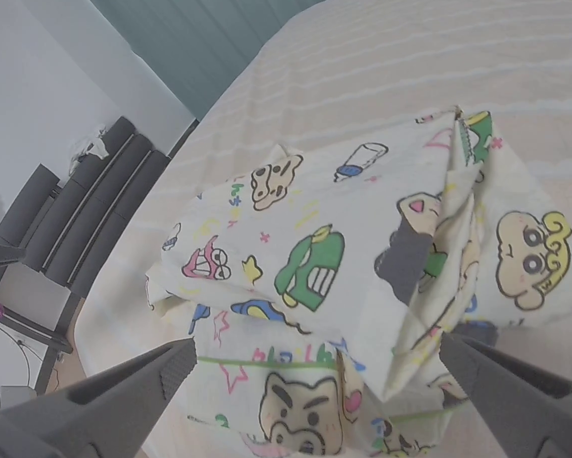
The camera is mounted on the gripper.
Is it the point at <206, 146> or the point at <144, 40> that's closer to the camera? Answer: the point at <206, 146>
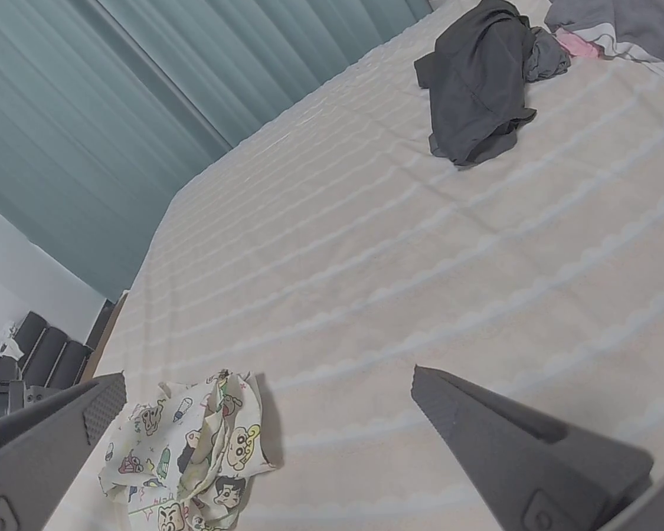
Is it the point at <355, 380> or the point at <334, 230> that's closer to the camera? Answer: the point at <355, 380>
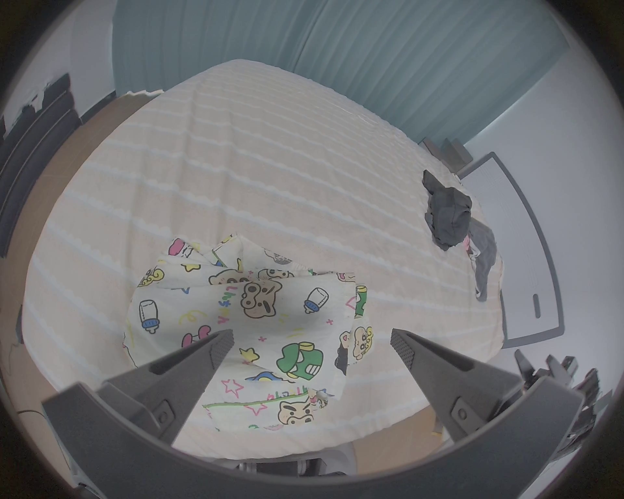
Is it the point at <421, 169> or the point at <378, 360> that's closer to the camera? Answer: the point at <378, 360>
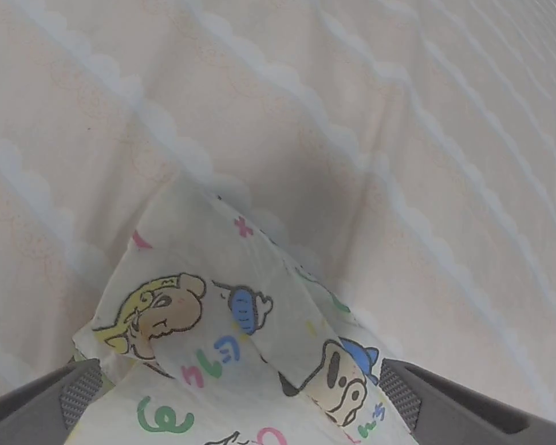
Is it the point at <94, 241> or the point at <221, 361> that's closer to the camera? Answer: the point at <221, 361>
